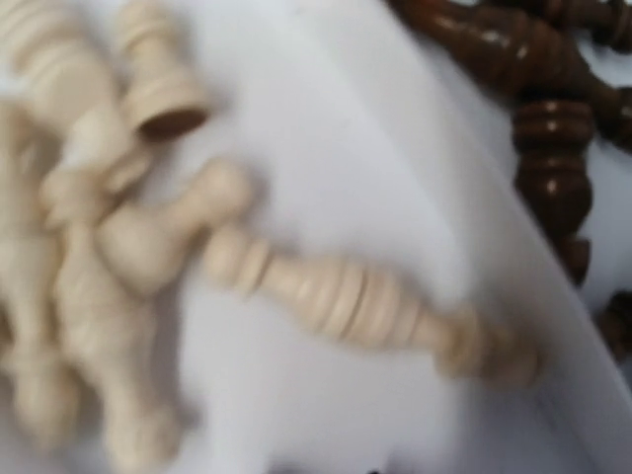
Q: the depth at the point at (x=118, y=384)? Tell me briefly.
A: The distance between the lens and the point at (x=118, y=384) is 86 mm.
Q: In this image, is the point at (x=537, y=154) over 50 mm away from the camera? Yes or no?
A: yes
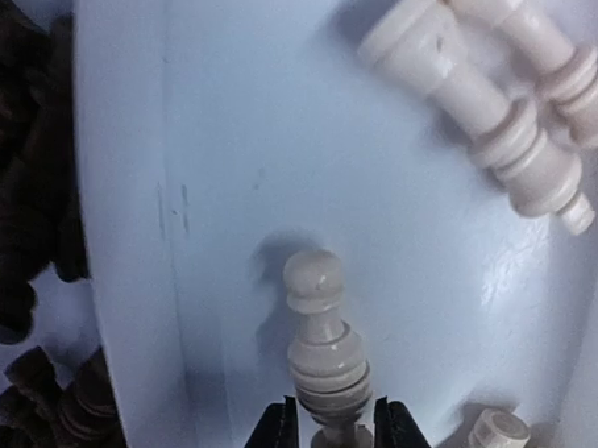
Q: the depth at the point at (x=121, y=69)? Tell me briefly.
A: The distance between the lens and the point at (x=121, y=69) is 75 mm.
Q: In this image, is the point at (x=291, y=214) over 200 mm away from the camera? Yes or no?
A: no
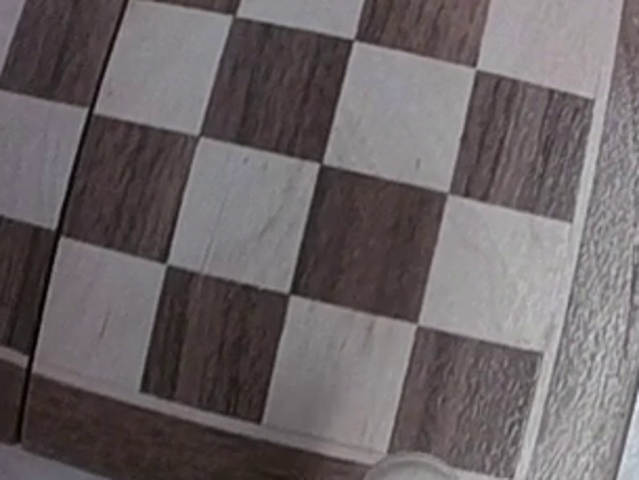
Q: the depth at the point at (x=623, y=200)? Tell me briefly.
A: The distance between the lens and the point at (x=623, y=200) is 164 mm.
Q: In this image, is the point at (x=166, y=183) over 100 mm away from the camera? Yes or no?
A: yes
